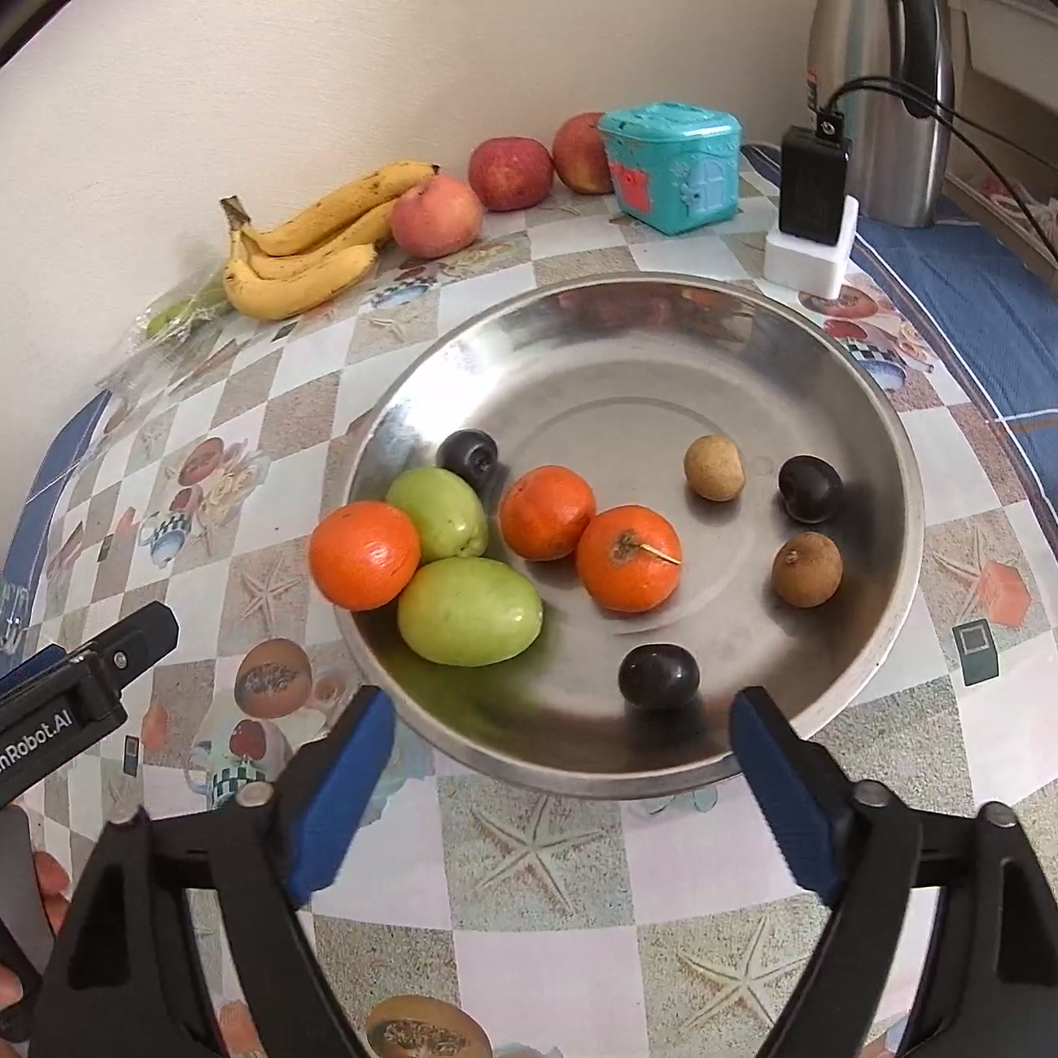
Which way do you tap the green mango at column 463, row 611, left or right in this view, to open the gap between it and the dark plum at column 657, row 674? left
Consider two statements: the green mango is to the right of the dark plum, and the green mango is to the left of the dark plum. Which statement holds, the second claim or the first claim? the second claim
